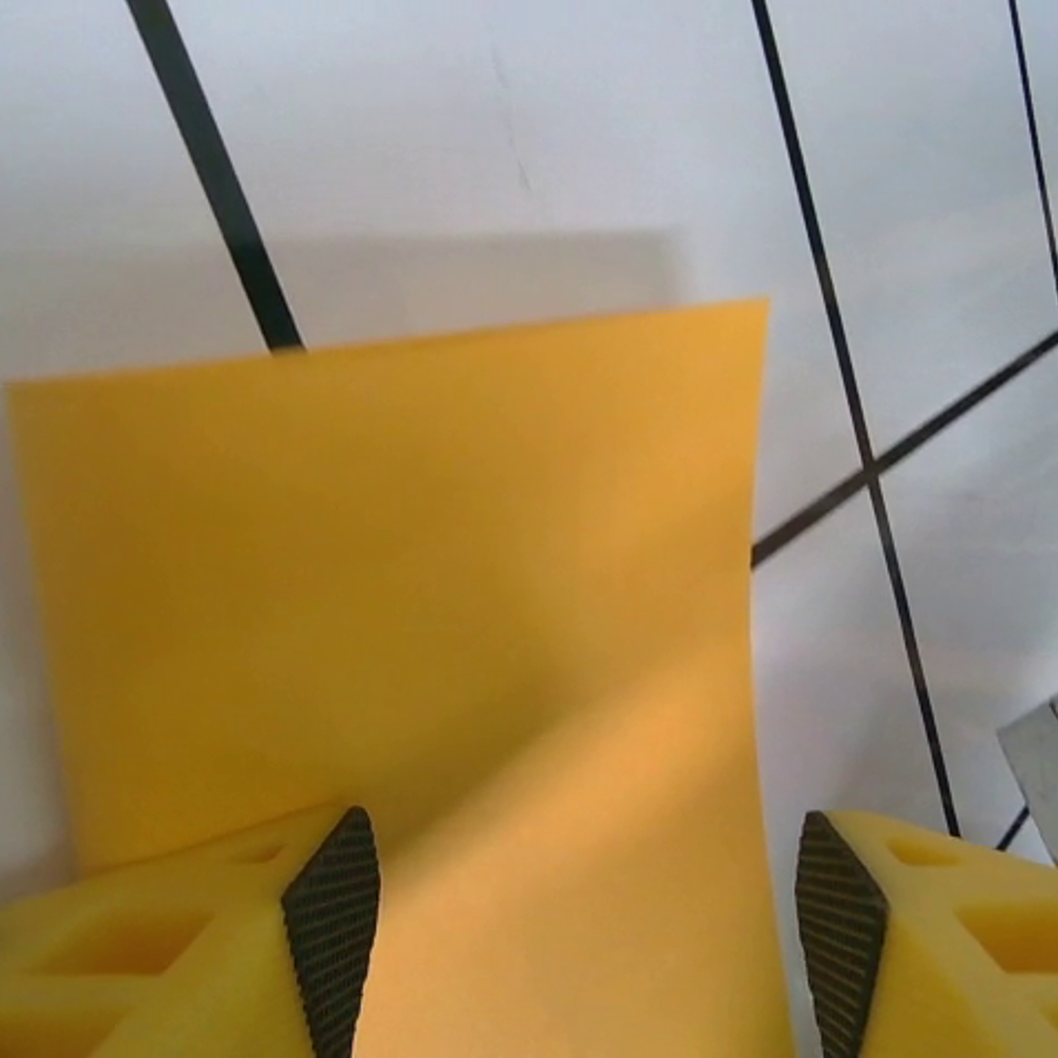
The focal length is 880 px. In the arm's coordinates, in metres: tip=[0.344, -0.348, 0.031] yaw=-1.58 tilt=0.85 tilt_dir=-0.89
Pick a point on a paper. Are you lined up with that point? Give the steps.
Paper: at (423, 581)
Where the gripper would land if lowered vertically: (478, 810)
Gap right in the picture ~ -0.009 m
Gap up in the picture ~ 0.029 m
Picture right, in the arm's axes = (cos(yaw), sin(yaw)) = (cos(-1.58), sin(-1.58)) = (-0.009, -1.000)
Picture up, in the arm's axes = (-sin(yaw), cos(yaw)) = (1.000, -0.009)
Move = gap right * picture right + gap up * picture up = -0.009 * (-0.009, -1.000) + 0.029 * (1.000, -0.009) = (0.029, 0.009) m
Target = tip + move = (0.344, -0.348) + (0.029, 0.009) = (0.373, -0.339) m
Length of the move = sqrt(0.029**2 + 0.009**2) = 0.030 m
Lined up (within 0.02 m)? 0.030 >= 0.02, so no
